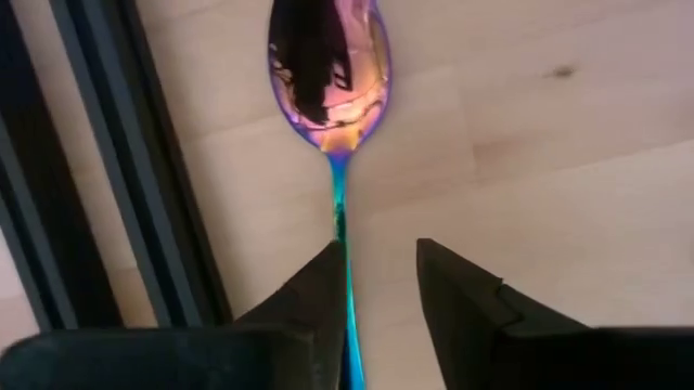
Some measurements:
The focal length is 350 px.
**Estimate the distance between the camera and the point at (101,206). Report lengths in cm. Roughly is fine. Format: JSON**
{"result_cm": 15}

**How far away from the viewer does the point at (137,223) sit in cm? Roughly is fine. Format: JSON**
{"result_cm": 13}

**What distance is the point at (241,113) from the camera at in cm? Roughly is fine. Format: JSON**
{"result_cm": 14}

